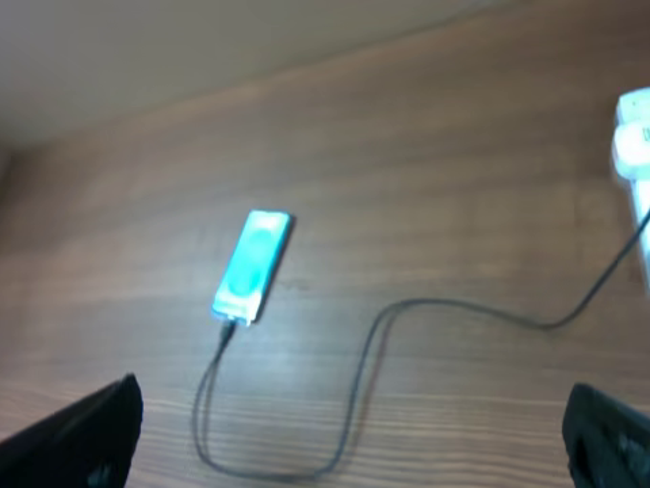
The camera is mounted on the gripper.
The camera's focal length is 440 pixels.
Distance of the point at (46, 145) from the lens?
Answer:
38.8 inches
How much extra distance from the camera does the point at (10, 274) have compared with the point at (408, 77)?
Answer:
8.6 inches
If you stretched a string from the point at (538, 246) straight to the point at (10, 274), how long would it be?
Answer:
34.3 inches
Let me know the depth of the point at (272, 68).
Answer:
28.6 inches
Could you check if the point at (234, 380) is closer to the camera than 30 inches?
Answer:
Yes
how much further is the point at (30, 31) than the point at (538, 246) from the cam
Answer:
11.7 inches
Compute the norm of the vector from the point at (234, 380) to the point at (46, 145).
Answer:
30.8 inches
